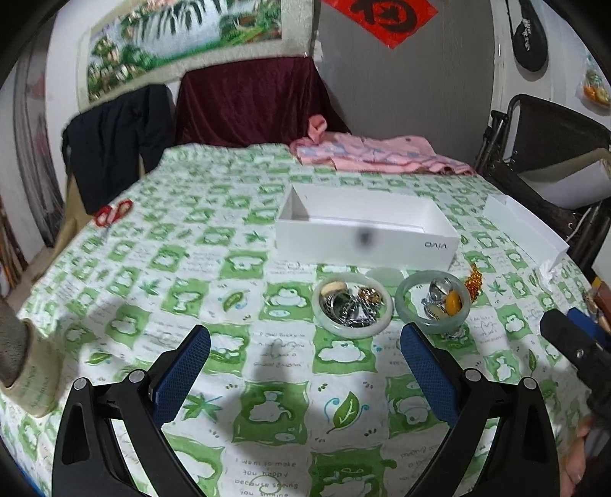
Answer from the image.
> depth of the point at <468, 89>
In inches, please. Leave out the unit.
23.2
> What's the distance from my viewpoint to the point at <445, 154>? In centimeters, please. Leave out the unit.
78.7
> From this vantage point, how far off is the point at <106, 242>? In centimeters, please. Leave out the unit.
25.8
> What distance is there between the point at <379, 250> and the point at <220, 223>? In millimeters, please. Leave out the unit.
200
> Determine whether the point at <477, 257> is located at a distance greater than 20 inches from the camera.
No
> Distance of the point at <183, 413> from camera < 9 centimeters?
No
